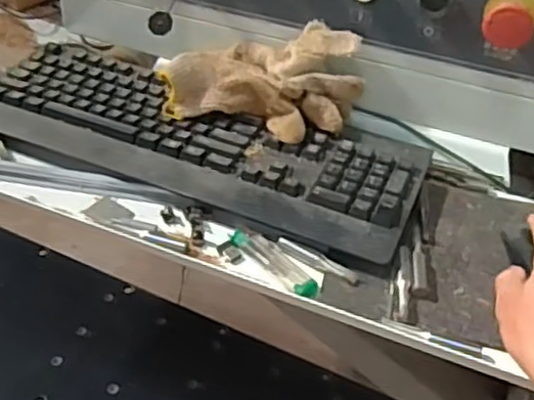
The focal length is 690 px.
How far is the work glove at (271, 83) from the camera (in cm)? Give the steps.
Edge pixels: (165, 99), (358, 51)
True span: about 19.5 cm
Span in pixels = sqrt((358 - 165)^2 + (99 - 51)^2) = 199 px
Distance = focal length * true span / span in pixels = 690 * 19.5 / 199 = 67.6 cm
